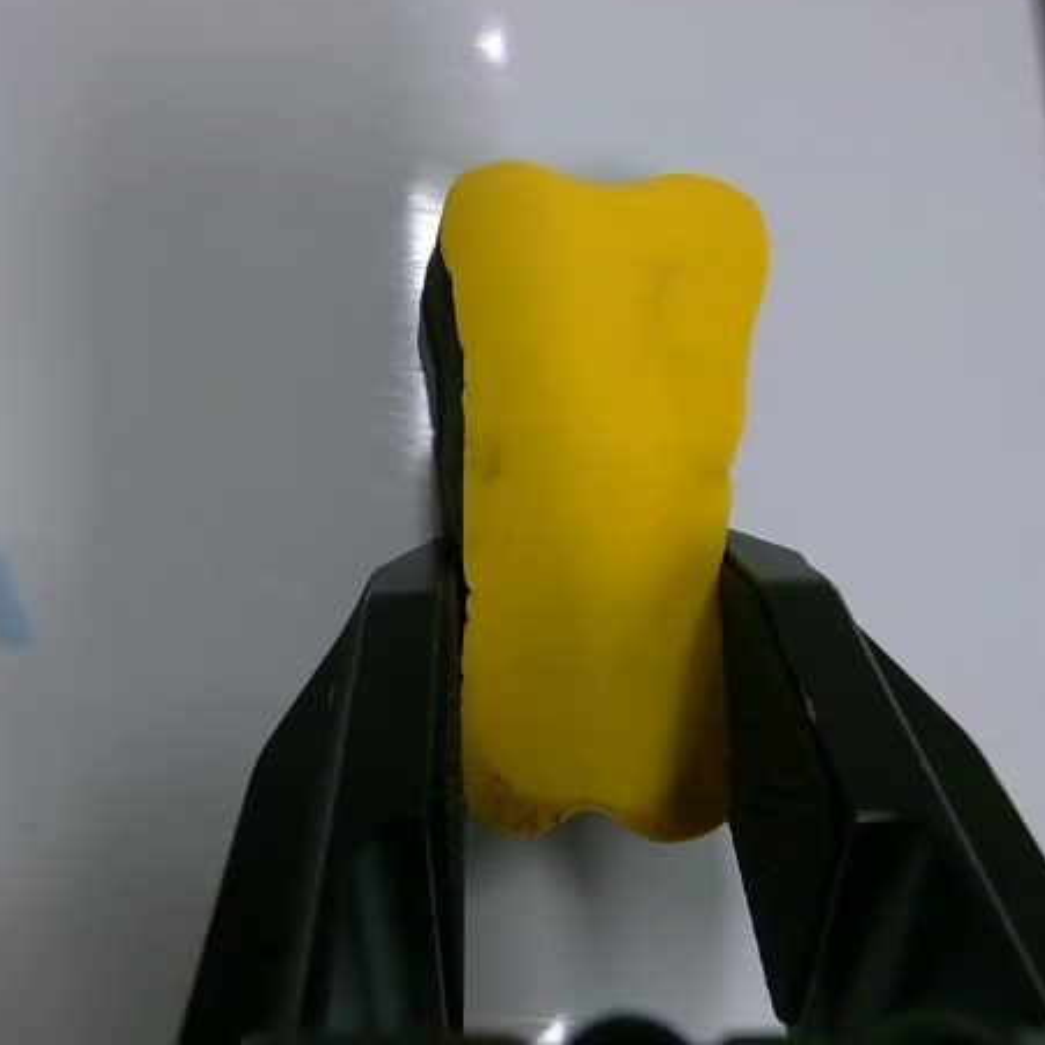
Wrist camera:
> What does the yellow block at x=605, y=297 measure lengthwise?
6.2 centimetres
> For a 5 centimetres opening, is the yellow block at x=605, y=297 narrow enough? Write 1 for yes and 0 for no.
1
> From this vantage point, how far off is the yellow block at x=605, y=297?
9.1 centimetres
